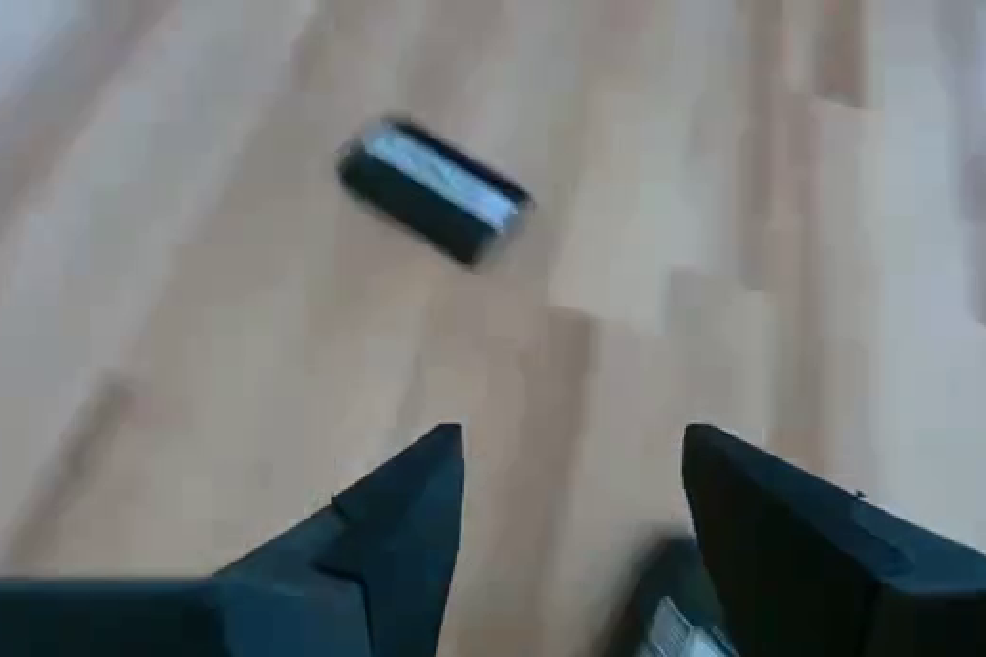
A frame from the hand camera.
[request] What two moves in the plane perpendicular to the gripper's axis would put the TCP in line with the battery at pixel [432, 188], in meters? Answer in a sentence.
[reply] To center the battery at pixel [432, 188] on the tool axis, the gripper moves 0.044 m to the left and 0.033 m up.
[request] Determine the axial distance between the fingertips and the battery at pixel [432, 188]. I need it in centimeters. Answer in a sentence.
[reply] The axial distance from the jaws to the battery at pixel [432, 188] is 14.2 cm.
